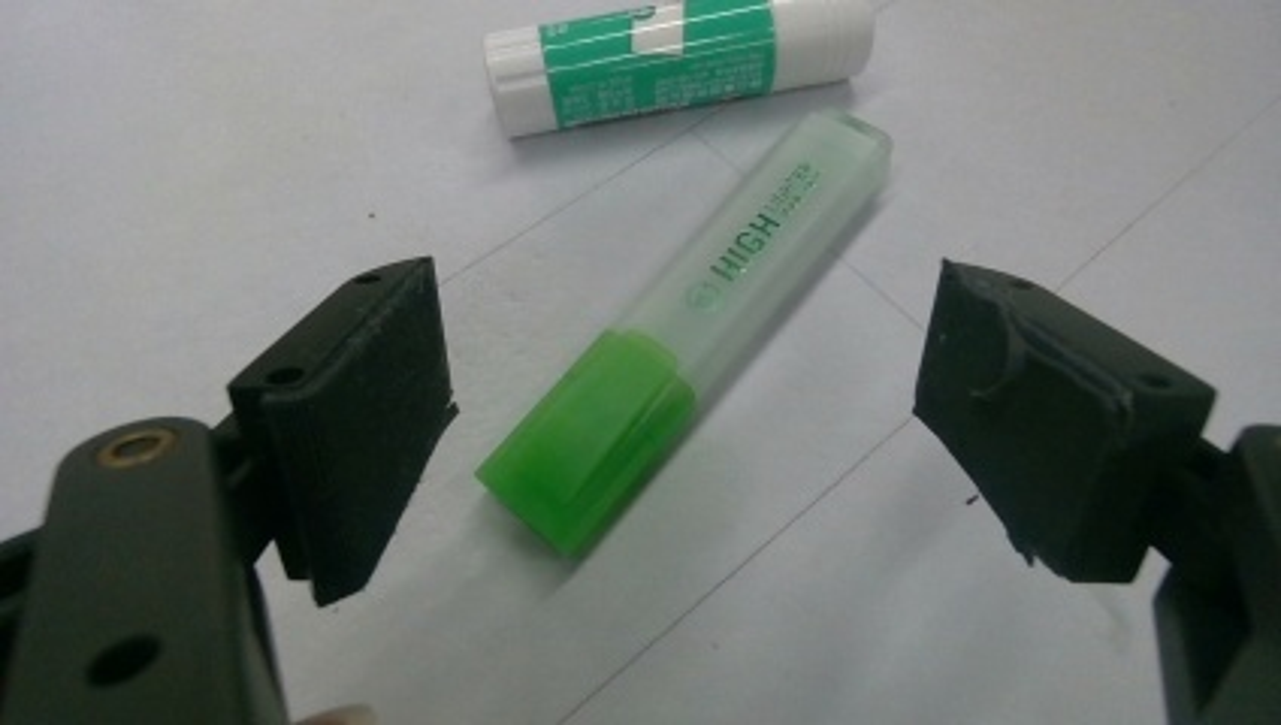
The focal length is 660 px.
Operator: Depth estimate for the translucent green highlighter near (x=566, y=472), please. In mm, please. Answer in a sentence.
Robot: The translucent green highlighter near (x=566, y=472) sits 120mm from the camera.
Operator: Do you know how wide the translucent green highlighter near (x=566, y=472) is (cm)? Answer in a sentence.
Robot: To grasp the translucent green highlighter near (x=566, y=472), the gripper must open about 2.4cm.
